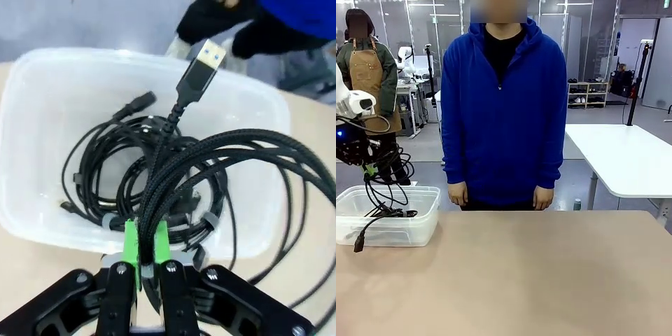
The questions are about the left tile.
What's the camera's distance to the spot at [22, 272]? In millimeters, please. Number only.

354

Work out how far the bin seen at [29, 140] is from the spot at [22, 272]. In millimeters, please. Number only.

232

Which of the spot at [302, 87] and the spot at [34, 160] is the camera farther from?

spot at [302, 87]

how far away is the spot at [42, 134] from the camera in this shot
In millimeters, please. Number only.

325

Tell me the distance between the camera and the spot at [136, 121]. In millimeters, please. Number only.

334

